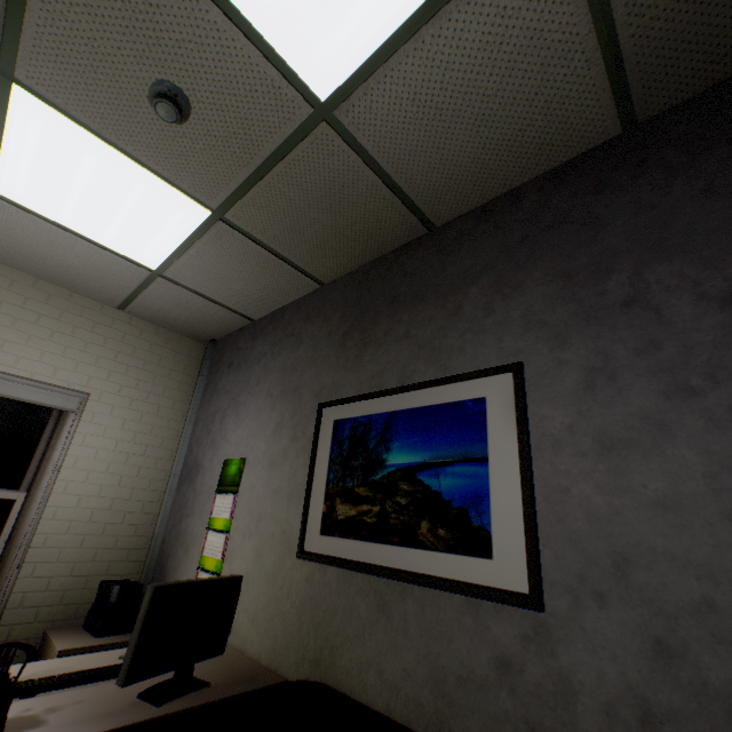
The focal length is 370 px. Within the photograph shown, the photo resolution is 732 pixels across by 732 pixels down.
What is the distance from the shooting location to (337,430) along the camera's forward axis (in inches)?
85.7

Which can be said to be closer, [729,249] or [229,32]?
[729,249]

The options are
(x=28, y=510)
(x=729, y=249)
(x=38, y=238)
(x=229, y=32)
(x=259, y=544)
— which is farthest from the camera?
(x=28, y=510)

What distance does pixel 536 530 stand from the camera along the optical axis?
130cm

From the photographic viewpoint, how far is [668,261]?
1319 mm

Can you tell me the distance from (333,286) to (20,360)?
103 inches

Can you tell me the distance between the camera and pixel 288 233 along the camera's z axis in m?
2.39

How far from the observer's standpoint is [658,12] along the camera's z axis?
4.08ft

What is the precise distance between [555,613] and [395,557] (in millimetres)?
660

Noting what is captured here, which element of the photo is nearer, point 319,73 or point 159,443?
point 319,73

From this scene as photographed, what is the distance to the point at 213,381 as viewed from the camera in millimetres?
3689

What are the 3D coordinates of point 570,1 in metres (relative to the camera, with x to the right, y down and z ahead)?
(0.69, -1.23, 1.24)

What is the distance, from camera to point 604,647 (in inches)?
42.6

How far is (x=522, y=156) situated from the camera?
5.77 ft

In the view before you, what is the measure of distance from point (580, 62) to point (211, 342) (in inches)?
145

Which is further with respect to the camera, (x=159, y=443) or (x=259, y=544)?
(x=159, y=443)

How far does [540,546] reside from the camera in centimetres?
128

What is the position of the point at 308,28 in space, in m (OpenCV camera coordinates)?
(-0.22, -1.26, 1.37)

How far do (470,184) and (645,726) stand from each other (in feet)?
7.05

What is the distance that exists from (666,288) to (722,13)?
93 cm

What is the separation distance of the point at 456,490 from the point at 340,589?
797 millimetres

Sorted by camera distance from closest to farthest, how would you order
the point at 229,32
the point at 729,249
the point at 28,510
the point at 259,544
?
the point at 729,249, the point at 229,32, the point at 259,544, the point at 28,510

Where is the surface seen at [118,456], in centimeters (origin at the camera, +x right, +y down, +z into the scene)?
(-225, 83, 333)
